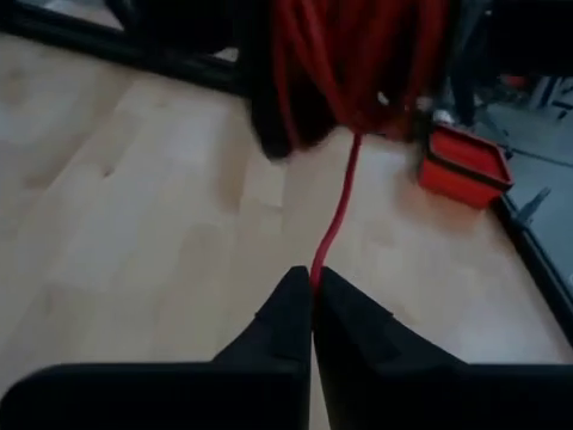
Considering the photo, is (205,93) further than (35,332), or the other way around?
(205,93)

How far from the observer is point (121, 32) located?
552 millimetres

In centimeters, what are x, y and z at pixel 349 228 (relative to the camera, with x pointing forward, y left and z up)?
(41.3, -6.6, -1.5)

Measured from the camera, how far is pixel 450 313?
36.4 centimetres

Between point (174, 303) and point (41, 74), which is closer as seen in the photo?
point (174, 303)

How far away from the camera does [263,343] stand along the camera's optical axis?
0.062 meters

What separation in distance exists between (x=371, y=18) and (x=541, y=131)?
3912mm

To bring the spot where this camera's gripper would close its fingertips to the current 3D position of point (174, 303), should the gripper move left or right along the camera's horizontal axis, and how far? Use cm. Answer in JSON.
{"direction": "left", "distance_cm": 9.1}

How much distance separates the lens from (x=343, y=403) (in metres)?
0.072

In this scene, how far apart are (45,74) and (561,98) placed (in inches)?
178.95

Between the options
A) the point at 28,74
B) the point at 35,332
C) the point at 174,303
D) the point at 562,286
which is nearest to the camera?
the point at 35,332

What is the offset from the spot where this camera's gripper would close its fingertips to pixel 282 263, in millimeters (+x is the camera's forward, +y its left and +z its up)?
(239, 11, -25)

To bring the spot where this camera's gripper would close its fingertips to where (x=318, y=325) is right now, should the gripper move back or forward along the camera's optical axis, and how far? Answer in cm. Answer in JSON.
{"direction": "back", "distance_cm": 2.5}

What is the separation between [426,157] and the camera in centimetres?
50.2

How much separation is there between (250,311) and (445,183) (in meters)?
0.330

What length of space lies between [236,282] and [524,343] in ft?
0.899

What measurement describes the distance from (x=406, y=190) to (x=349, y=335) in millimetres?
463

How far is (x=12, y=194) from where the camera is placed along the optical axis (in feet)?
1.038

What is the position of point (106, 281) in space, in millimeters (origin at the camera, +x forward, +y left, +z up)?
(283, 134, -49)

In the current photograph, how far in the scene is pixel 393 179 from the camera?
512 mm

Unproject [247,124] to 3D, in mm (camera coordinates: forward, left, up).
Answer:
(508, 51, 118)

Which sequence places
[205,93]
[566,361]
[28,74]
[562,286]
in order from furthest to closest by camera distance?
[205,93] > [28,74] > [562,286] > [566,361]

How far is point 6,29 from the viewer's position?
0.505 meters

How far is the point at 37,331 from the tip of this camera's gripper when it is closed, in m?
0.221

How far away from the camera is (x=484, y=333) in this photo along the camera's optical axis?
1.171ft
